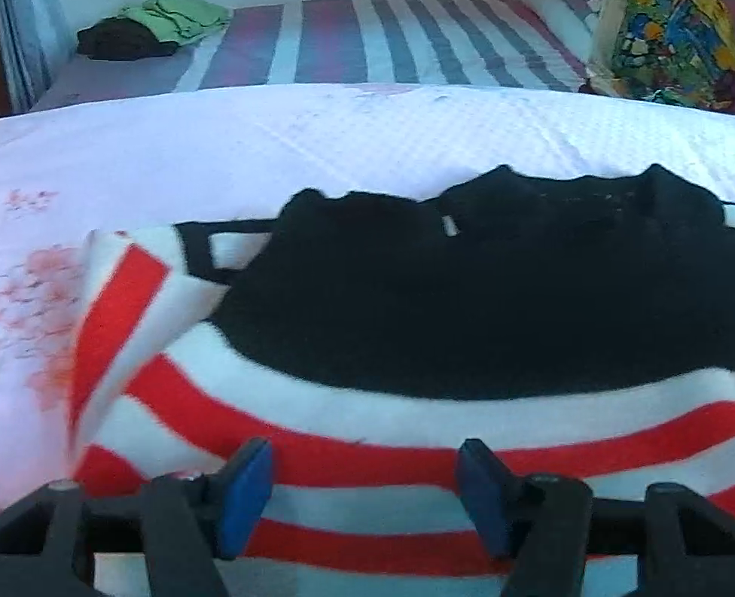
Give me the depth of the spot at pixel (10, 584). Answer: around 55mm
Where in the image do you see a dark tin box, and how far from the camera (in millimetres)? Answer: not in view
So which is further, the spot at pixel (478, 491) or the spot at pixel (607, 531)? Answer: the spot at pixel (478, 491)
